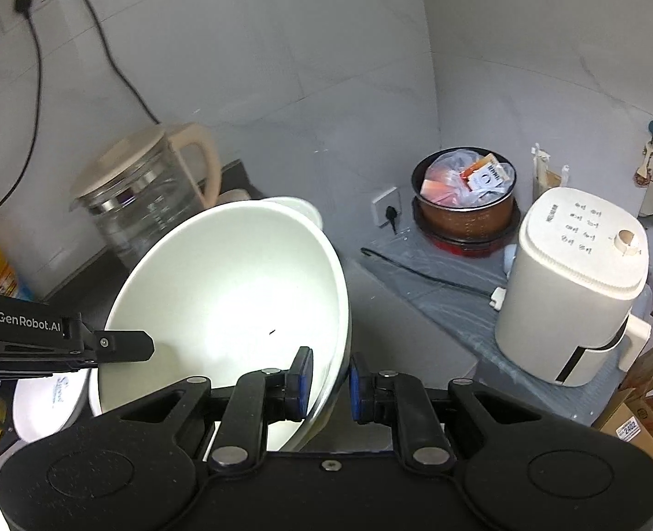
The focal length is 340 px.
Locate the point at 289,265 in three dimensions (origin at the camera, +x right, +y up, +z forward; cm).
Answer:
(-1.9, 0.0, 17.6)

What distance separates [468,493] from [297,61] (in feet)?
2.13

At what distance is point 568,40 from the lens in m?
0.40

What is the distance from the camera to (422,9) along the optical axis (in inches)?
24.08

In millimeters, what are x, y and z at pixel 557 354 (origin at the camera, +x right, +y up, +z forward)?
(324, -123, 387)

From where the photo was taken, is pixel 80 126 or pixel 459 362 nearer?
pixel 459 362

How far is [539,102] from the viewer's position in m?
0.55

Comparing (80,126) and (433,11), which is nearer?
(80,126)

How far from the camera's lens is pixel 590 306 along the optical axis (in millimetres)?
309

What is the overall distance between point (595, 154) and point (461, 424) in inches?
27.82

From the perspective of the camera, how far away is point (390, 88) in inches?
27.13

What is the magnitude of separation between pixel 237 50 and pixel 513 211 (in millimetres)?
614

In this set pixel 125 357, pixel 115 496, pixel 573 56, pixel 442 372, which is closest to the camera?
pixel 115 496

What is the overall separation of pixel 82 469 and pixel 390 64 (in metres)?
0.80

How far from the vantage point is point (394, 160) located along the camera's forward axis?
80.9 cm

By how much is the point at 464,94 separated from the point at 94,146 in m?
0.78

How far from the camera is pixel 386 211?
867mm

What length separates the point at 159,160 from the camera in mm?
354

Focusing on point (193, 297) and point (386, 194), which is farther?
point (386, 194)

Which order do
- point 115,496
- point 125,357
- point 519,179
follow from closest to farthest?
point 115,496 → point 125,357 → point 519,179

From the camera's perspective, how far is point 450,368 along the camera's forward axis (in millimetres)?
282

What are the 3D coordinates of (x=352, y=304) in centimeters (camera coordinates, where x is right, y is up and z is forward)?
(2.8, -4.1, 35.8)

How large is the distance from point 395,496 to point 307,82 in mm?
656
